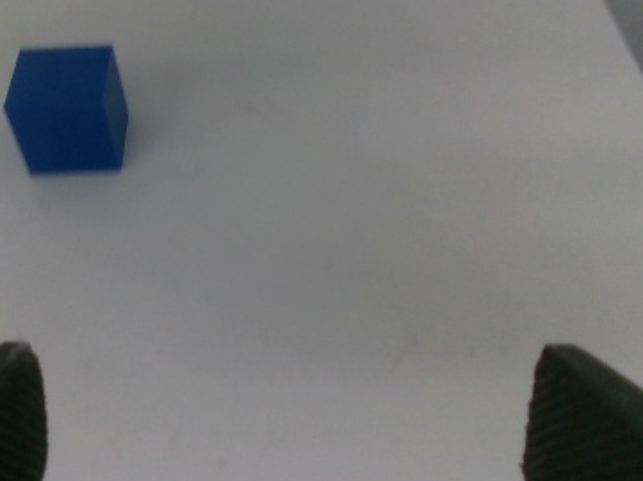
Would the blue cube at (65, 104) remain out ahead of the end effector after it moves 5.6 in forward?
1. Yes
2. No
1
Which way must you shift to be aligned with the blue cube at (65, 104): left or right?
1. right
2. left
2
